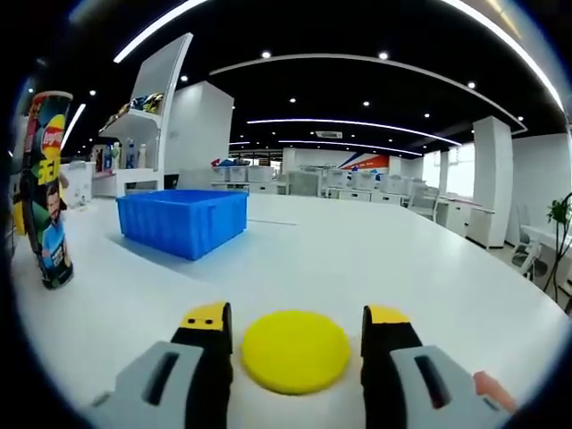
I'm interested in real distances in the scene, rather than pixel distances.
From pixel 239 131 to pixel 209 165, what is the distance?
3.018m

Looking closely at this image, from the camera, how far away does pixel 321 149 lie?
536.5 cm

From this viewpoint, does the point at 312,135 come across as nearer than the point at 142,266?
No

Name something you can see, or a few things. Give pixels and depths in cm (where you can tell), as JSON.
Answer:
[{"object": "round yellow lid", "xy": [296, 351]}, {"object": "blue box", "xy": [183, 219], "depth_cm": 19.9}]

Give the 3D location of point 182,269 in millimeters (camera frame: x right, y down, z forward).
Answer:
(-136, 66, 190)

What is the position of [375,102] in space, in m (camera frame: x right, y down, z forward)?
(1.844, -2.604, 3.507)

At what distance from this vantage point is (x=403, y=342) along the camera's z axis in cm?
5.6

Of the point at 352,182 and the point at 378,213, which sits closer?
the point at 378,213

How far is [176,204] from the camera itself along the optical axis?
195mm

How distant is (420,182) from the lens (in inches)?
82.31

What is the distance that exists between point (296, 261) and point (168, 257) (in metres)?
0.180

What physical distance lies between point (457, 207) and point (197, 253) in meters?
2.917

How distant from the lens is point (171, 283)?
0.519 ft

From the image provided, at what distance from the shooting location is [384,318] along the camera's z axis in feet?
0.257

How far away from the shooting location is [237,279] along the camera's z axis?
0.624 ft

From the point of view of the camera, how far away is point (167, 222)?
0.206 meters

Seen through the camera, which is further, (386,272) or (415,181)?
(415,181)

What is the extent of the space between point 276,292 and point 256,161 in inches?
223.72
